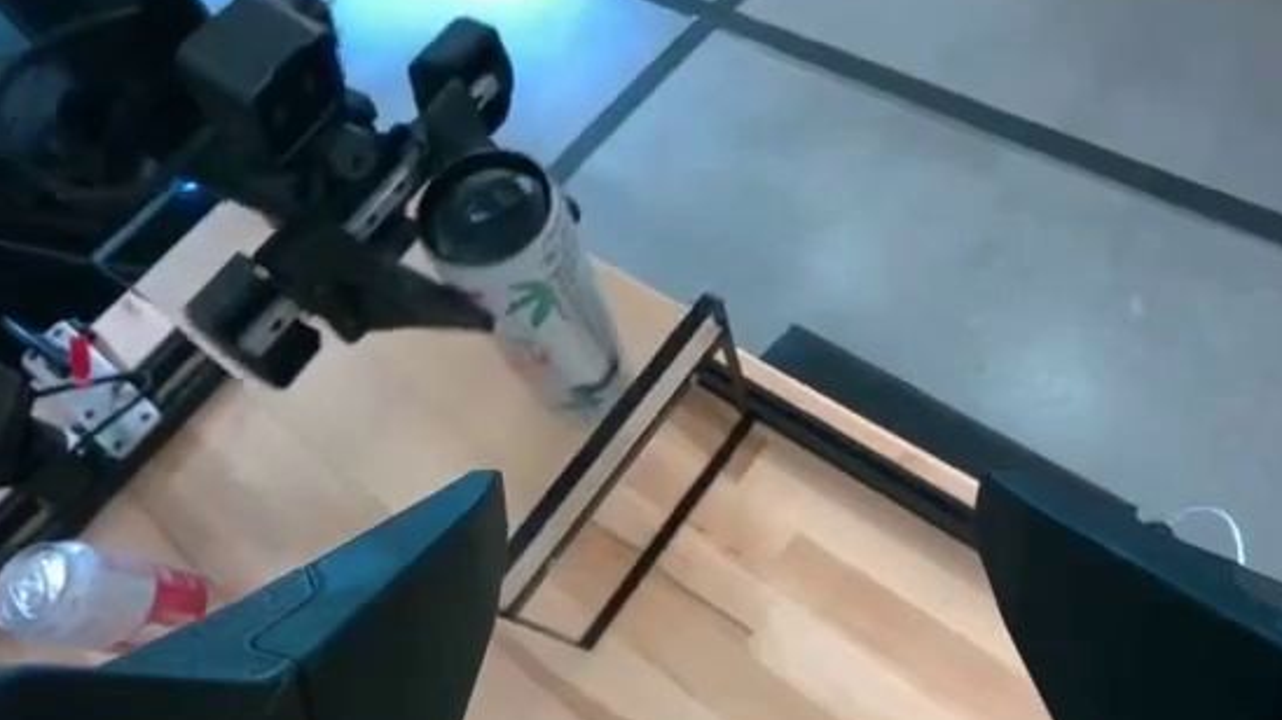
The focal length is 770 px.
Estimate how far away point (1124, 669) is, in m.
0.078
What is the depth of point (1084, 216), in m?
1.567
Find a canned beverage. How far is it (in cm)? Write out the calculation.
Pixel: (80, 597)
Edges: (87, 649), (109, 553)
Size in pixels = √((109 - 87)² + (649 - 553)²) = 98 px
Actual size ≈ 6.5 cm
Distance from the camera = focal length × actual size / size in pixels = 770 × 6.5 / 98 = 51.1 cm
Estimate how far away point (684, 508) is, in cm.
55.7
